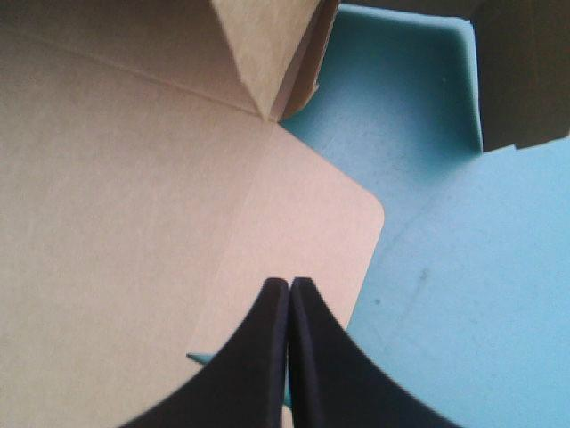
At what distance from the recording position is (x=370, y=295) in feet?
1.017

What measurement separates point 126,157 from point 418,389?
26.3 centimetres

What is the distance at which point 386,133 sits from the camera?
319 millimetres

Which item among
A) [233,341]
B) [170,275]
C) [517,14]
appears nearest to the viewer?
[233,341]

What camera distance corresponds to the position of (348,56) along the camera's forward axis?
32.5cm

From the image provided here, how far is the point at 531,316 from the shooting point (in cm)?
30.5

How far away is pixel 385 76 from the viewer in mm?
323

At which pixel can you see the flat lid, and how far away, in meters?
[134,177], 0.323 meters

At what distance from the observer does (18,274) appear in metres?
0.319

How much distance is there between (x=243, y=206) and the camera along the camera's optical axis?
0.317 m

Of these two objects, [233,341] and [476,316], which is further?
[476,316]

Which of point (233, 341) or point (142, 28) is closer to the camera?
point (233, 341)

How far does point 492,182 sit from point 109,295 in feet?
0.930

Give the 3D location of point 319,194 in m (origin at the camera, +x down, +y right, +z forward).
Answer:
(0.001, 0.026, 0.317)

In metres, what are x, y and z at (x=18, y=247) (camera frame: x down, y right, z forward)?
(0.039, -0.192, 0.321)

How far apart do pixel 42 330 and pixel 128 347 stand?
63 millimetres

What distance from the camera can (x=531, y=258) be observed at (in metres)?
0.308

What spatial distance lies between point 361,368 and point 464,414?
276mm
